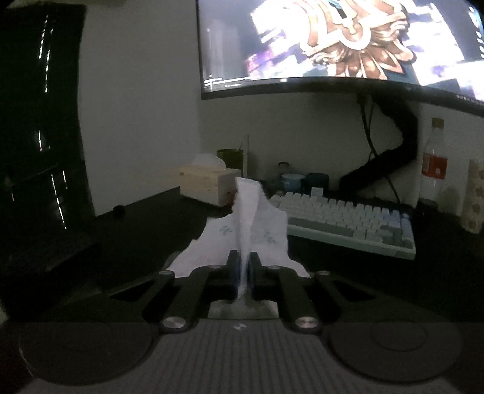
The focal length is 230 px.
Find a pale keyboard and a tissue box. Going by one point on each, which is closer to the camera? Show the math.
Pale keyboard: at (378, 230), depth: about 33.7 cm
Tissue box: at (212, 185), depth: about 50.5 cm
Depths: 33.7 < 50.5
Closer to the camera: pale keyboard
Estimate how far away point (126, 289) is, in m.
0.07
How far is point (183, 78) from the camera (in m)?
0.76
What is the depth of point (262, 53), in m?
0.35
